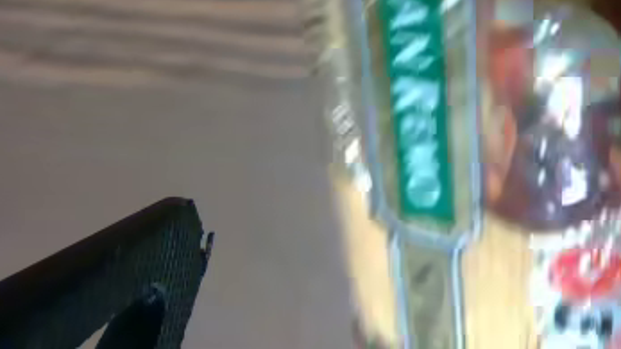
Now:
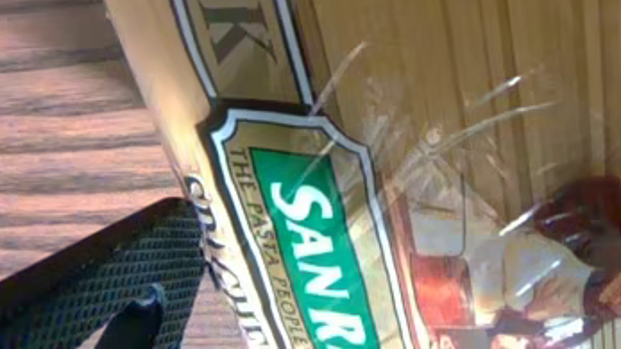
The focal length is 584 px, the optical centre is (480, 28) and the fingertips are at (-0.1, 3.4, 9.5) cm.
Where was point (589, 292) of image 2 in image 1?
out of view
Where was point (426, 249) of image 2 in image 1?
[500, 19]
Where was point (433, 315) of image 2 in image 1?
[501, 84]
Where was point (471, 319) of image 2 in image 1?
[530, 87]
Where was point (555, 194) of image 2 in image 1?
out of view
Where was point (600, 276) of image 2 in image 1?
out of view
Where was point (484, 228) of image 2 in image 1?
out of view
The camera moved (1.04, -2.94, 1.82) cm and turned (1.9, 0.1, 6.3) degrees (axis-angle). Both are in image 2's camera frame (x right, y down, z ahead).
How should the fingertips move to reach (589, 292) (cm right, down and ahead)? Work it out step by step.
Match in image 1: out of view, so can't triangulate
Estimated depth: about 8.5 cm
Right of the camera = (x - centre x) * depth / focal length = (589 - 480) * 8.5 / 584 = 1.6 cm
Down from the camera = (y - centre y) * depth / focal length = (292 - 28) * 8.5 / 584 = 3.8 cm
From the fingertips = (right, down, depth) - fingertips = (1.6, 3.8, 8.5) - (-0.1, 3.4, 9.5) = (1.7, 0.4, -1.0) cm
If I closed now, would that point be between the fingertips? yes
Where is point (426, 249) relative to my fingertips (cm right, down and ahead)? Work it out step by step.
Match in image 1: (500, 19)
Lens distortion: small
Without the rotation = (500, 19) rotated by (-1.9, -0.1, -6.3) degrees = (499, 36)
Disparity in y = 36 - 249 = -213 px
Pixels from centre = 36 - 28 = 8 px
Depth = (focal length * move down - pixels from centre * move ahead) / disparity = (584 * (-2.94) - 8 * 1.82) / (-213) = (-1716.96 - 14.56) / (-213) = -1731.52 / (-213) = 8.1 cm
Right of the camera = (x - centre x) * depth / focal length = (426 - 480) * 8.1 / 584 = -0.7 cm
Down from the camera = (y - centre y) * depth / focal length = (249 - 28) * 8.1 / 584 = 3.1 cm
From the fingertips = (right, down, depth) - fingertips = (-0.7, 3.1, 8.1) - (-0.1, 3.4, 9.5) = (-0.6, -0.3, -1.4) cm
If I closed now, would that point be between the fingertips? yes
